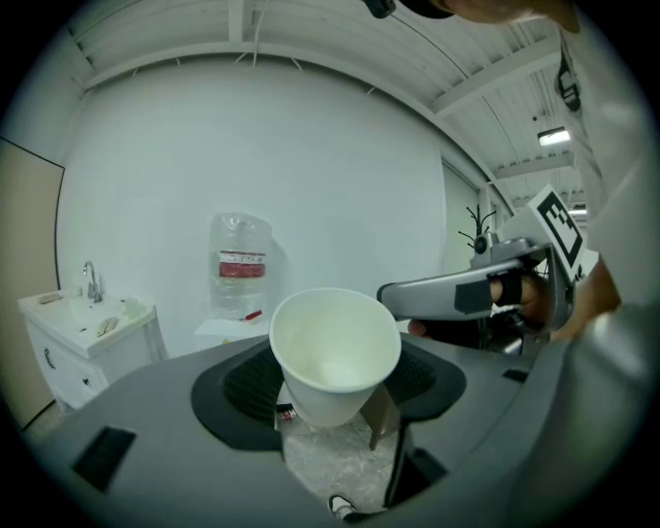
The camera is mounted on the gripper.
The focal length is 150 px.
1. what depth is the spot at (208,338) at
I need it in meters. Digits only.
0.448
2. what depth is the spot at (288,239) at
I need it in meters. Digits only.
0.806
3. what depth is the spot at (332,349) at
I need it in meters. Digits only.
0.093
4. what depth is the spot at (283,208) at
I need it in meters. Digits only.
0.787
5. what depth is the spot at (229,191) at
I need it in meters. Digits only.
0.685
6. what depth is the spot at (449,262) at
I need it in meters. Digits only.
1.467
